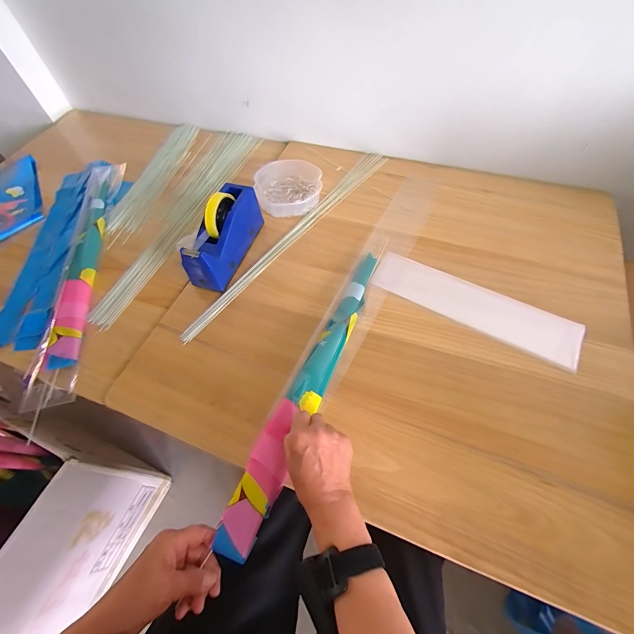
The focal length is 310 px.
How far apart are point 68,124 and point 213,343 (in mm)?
1047

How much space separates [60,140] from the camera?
1008mm

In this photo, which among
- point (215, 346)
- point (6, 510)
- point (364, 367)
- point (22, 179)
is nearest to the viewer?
point (364, 367)

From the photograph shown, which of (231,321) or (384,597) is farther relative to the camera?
(231,321)

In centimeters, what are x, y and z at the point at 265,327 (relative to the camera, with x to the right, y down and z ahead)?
(-9.4, 2.0, 57.3)

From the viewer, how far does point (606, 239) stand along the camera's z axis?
24.40 inches

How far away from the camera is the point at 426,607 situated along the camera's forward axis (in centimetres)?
36.5

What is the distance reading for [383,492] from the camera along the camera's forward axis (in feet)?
1.34

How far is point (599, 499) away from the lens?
1.317 feet

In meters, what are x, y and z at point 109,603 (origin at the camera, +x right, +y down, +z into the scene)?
(-0.198, 0.273, 0.299)

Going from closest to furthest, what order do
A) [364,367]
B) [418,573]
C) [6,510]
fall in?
[418,573] < [364,367] < [6,510]

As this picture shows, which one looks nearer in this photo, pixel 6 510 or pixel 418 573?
pixel 418 573

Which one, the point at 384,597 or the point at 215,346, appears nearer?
the point at 384,597

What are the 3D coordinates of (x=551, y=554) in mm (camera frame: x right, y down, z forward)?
(284, 287, 378)

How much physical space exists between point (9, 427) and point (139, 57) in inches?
55.45

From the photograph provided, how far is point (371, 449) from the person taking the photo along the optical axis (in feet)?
1.45

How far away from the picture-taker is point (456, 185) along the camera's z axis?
0.75 meters

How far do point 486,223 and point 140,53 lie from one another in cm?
148.7

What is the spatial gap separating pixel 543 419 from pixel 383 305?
0.29 meters

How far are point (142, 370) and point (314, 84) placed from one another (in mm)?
1439

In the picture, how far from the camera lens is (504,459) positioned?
43.1 centimetres

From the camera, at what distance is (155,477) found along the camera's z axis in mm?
861
